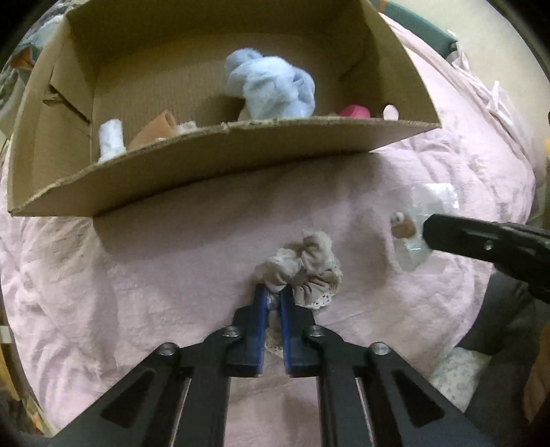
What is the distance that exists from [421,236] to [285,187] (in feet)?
0.329

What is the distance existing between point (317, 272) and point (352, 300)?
0.124ft

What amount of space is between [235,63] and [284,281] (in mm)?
158

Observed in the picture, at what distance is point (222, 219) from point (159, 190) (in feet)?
0.168

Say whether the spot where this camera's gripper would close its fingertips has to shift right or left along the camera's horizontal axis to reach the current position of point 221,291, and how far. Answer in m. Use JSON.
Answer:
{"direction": "left", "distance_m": 0.031}

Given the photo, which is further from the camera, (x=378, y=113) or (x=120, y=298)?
(x=378, y=113)

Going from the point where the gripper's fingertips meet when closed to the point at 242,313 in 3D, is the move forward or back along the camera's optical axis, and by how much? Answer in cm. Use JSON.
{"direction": "back", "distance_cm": 3.5}

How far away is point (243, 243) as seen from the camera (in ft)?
0.455

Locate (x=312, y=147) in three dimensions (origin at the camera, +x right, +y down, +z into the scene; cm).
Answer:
(2.6, -5.6, 12.8)

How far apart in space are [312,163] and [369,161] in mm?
58

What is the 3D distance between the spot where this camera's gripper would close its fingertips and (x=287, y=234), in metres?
0.038

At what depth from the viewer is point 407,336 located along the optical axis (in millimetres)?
114

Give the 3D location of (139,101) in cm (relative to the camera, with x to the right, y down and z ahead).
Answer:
(-12.5, -12.3, 14.0)

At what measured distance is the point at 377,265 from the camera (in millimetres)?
142

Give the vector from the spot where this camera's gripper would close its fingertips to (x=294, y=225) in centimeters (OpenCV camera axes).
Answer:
(1.5, -4.0, 1.6)

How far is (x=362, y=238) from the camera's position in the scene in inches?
5.87

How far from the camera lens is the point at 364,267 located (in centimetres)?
14.1

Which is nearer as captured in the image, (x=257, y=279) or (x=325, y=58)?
(x=257, y=279)

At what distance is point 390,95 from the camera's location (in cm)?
14.3

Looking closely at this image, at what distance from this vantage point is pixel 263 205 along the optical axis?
0.149m

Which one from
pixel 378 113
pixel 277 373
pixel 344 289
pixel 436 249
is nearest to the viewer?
pixel 436 249

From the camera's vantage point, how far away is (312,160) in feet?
0.547

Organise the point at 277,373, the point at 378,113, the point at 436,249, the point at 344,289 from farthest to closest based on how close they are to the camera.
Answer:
the point at 378,113 → the point at 344,289 → the point at 277,373 → the point at 436,249

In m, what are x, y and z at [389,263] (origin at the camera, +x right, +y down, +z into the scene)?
(0.090, 0.023, 0.143)

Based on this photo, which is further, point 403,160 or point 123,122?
point 403,160

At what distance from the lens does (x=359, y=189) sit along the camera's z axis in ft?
0.532

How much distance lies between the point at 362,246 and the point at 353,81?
180 millimetres
